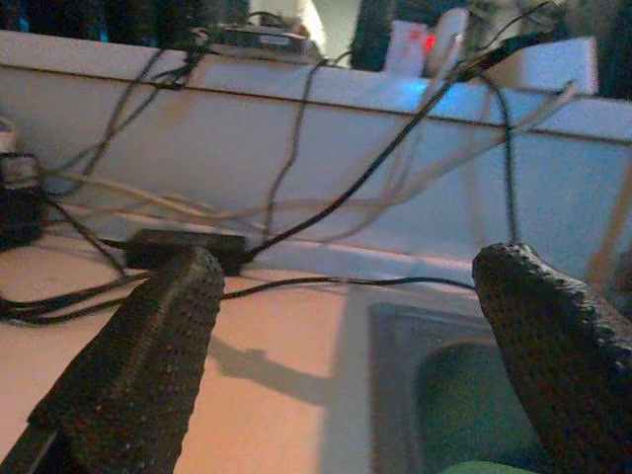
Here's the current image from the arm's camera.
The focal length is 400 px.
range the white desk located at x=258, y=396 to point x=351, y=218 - 0.233 m
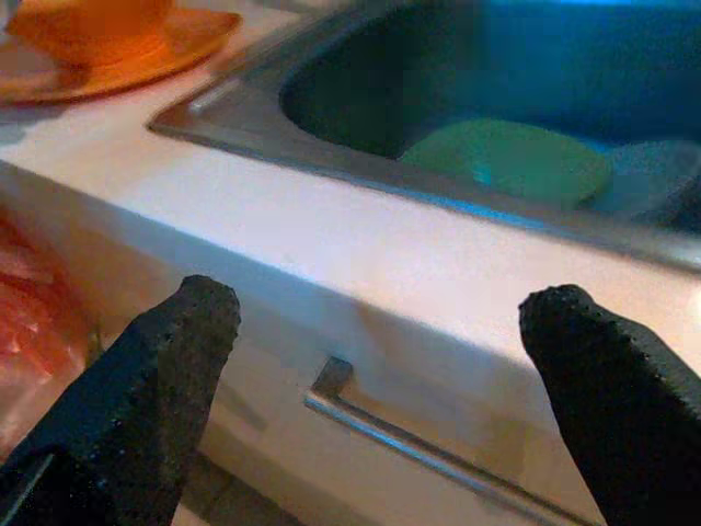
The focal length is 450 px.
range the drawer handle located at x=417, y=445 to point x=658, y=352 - 0.156 m
